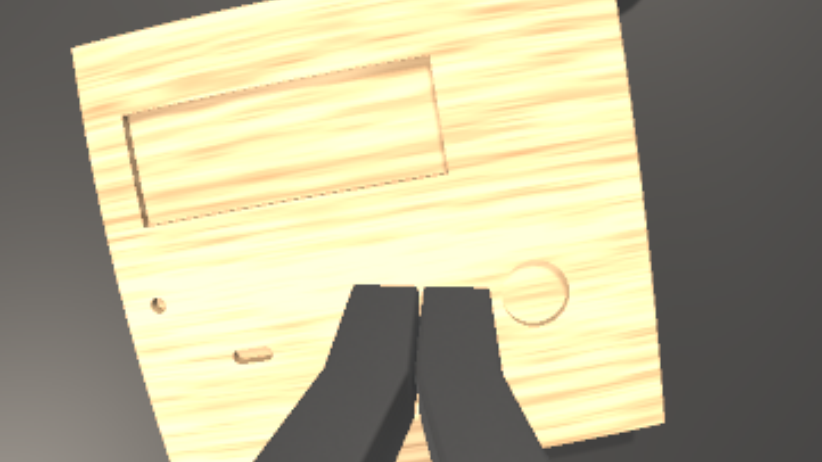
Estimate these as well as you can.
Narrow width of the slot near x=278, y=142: 3 cm
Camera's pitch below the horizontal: 79°
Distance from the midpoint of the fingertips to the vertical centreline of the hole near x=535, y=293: 3 cm
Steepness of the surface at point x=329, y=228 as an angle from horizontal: 0°
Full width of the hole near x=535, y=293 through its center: 2 cm
